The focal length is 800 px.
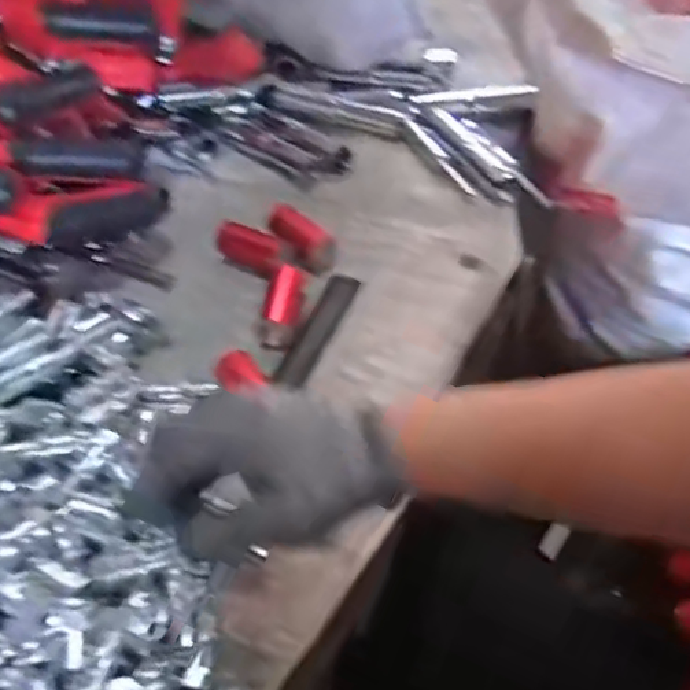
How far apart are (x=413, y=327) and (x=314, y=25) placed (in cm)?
38.7

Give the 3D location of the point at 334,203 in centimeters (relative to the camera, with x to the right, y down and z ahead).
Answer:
(-1.0, -13.1, 73.7)

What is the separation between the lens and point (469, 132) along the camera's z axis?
0.774 meters

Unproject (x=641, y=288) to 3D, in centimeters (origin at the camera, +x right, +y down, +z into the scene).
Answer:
(28.8, -5.5, 78.7)

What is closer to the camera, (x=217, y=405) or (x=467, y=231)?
(x=217, y=405)

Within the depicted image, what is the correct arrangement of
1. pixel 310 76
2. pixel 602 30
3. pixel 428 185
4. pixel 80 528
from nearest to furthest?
1. pixel 80 528
2. pixel 602 30
3. pixel 428 185
4. pixel 310 76

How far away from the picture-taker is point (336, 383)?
580mm

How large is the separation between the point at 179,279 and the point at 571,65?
354 millimetres

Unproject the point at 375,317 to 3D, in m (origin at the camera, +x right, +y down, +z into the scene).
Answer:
(0.023, -0.022, 0.626)

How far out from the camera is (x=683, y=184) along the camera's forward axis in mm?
644

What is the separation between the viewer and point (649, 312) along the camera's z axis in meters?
0.805

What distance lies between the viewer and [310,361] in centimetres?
59.8

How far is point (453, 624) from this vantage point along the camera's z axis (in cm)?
58.5

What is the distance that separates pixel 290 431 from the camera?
37.1 centimetres

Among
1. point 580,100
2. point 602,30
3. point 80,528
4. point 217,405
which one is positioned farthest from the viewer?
point 580,100

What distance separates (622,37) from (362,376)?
29.6 cm

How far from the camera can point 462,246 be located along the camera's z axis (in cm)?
67.5

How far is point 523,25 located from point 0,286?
478 millimetres

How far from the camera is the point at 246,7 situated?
2.612 ft

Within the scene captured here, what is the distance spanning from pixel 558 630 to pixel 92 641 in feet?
1.088

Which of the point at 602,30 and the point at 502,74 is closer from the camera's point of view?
the point at 602,30

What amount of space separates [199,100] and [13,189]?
0.846ft

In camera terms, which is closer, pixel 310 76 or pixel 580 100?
pixel 580 100
